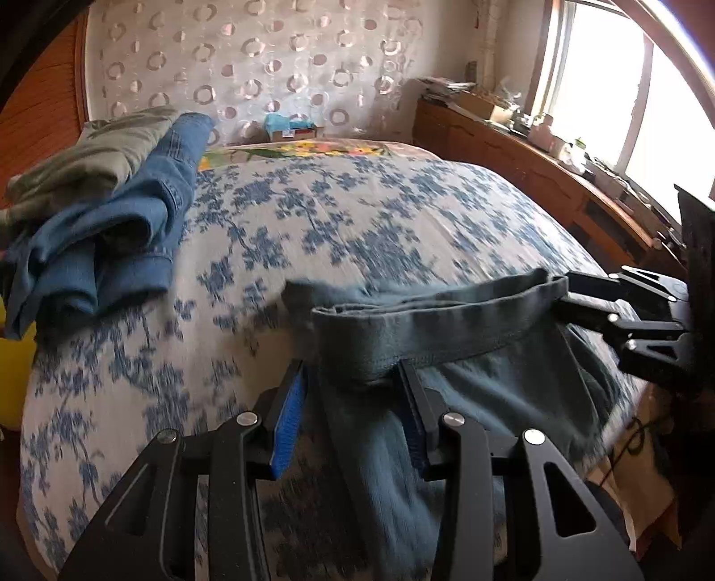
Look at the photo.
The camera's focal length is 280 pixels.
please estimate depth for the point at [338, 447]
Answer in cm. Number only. 11.4
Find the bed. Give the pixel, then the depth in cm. [335, 214], 25.4 cm
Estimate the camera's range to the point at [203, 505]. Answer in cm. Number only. 8.9
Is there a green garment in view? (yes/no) yes
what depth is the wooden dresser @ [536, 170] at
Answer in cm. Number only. 105.3
